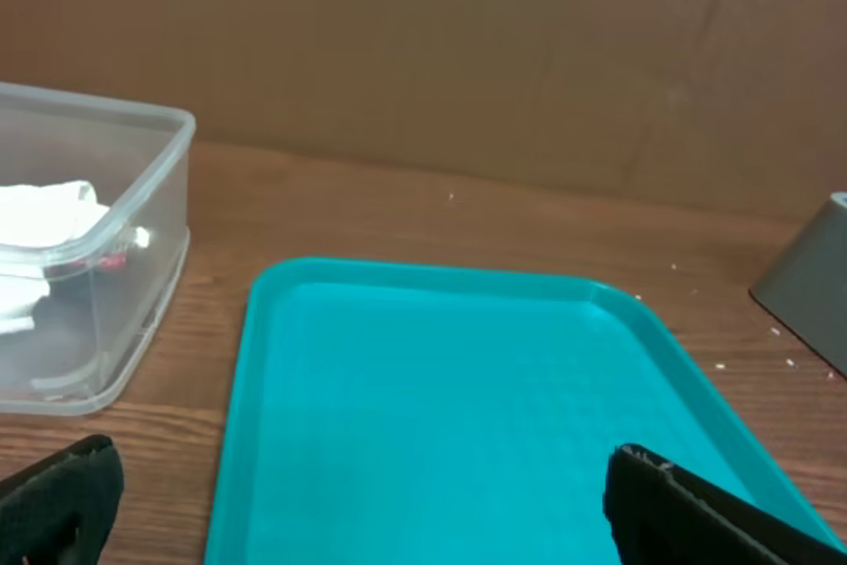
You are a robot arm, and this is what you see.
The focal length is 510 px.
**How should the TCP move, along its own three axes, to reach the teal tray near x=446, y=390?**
right by 5.0 centimeters, down by 12.5 centimeters, forward by 18.4 centimeters

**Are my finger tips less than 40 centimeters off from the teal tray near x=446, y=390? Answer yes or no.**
yes

